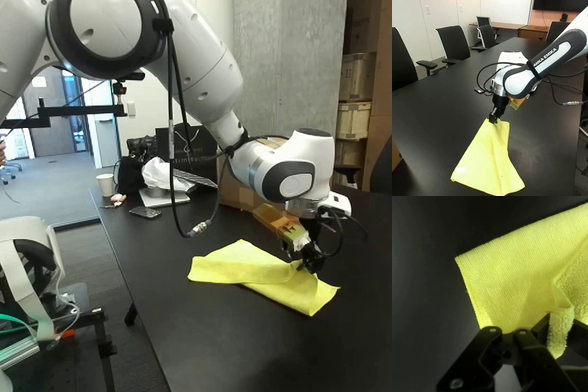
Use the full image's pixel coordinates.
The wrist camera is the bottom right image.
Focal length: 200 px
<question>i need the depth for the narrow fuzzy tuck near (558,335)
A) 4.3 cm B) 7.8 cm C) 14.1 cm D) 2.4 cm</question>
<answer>C</answer>
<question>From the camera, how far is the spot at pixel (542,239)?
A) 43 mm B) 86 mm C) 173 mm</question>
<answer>C</answer>
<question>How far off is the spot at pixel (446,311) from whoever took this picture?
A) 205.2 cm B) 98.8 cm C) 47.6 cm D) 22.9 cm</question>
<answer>D</answer>
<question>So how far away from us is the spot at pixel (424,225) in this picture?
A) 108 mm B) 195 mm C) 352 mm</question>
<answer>B</answer>
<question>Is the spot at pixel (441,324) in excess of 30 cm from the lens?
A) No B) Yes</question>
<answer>A</answer>
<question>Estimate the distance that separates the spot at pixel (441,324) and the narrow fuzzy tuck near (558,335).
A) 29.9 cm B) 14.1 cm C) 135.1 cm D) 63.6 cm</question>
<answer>B</answer>
